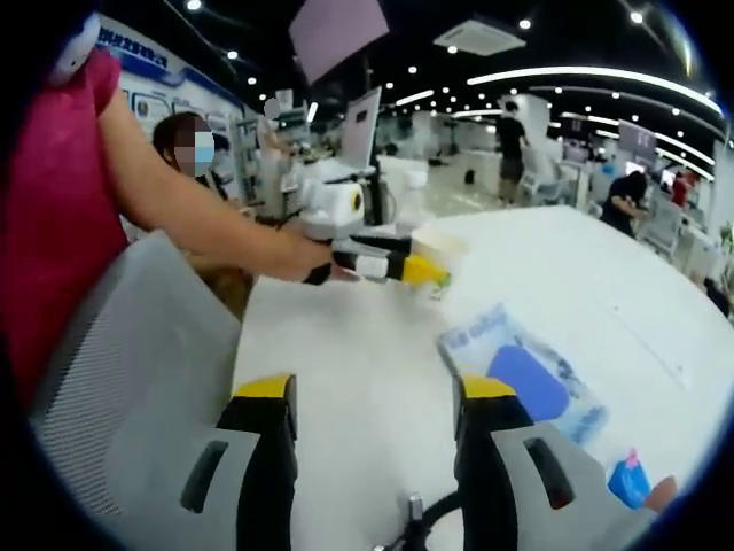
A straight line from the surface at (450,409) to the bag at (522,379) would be 0.085 m long.
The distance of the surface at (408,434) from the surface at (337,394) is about 0.085 m.
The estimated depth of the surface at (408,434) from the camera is 0.183 m.
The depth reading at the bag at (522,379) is 0.203 m.
